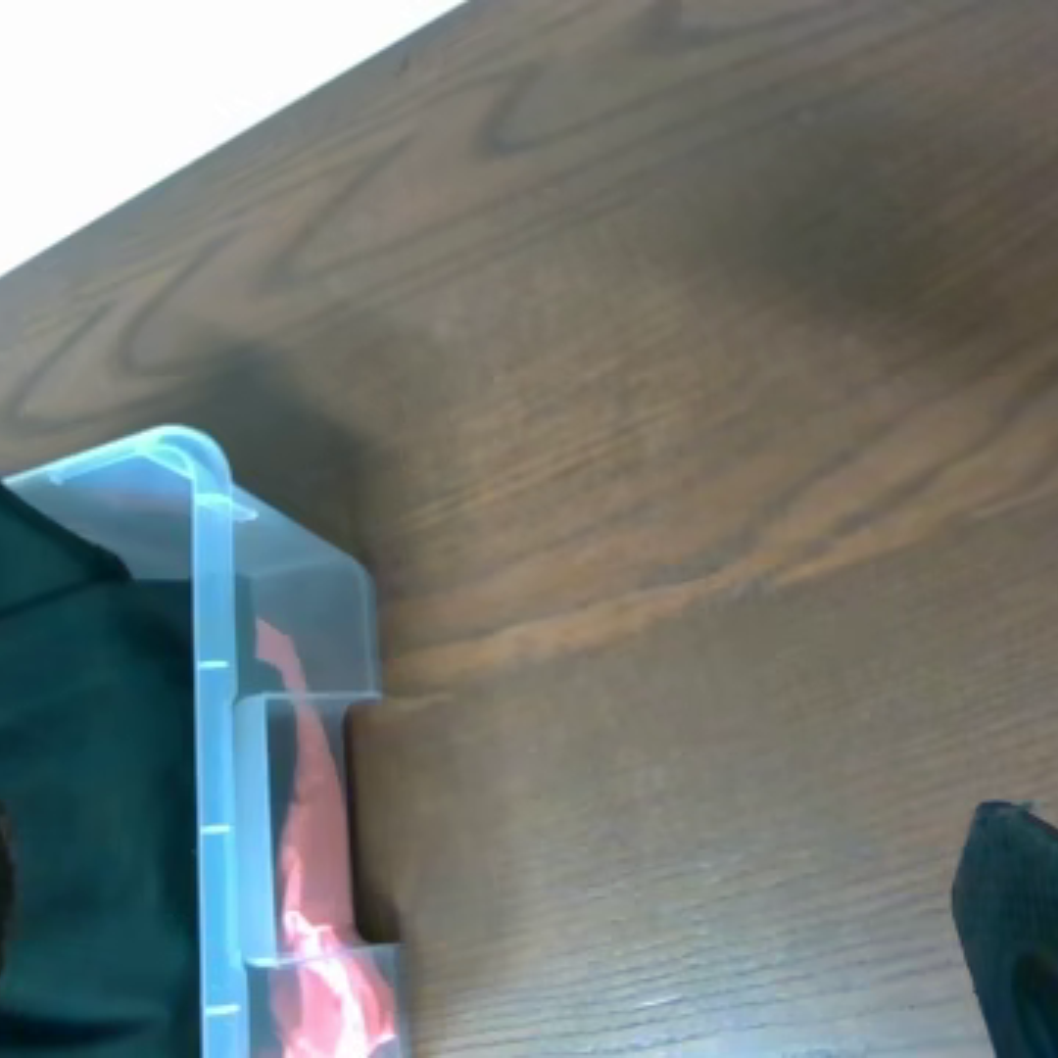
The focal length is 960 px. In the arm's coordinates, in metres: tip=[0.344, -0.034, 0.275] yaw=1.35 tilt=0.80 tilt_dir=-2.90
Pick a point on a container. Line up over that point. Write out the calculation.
Container: pixel (224, 562)
Spot straight below the gripper: (814, 814)
Error right in the picture ≈ -0.170 m
Error up in the picture ≈ 0.081 m
Picture right, in the arm's axes = (cos(yaw), sin(yaw)) = (cos(1.35), sin(1.35)) = (0.219, 0.976)
Picture up, in the arm's axes = (-sin(yaw), cos(yaw)) = (-0.976, 0.219)
Move = error right · picture right + error up · picture up = -0.170 · (0.219, 0.976) + 0.081 · (-0.976, 0.219) = (-0.116, -0.148) m
New position = tip + move = (0.344, -0.034) + (-0.116, -0.148) = (0.228, -0.182) m
Distance to move = √((-0.116)² + (-0.148)²) = 0.188 m
Lined up already (within 0.02 m)? 0.188 ≥ 0.02, so no
